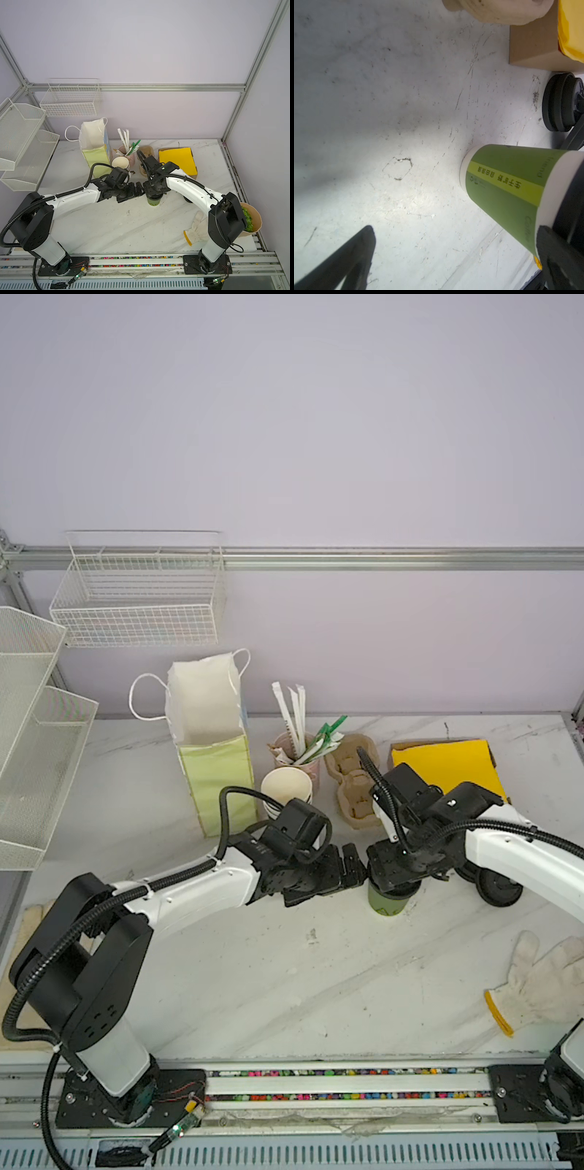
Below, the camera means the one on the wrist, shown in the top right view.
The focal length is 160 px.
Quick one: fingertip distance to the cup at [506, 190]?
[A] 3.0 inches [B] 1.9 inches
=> B
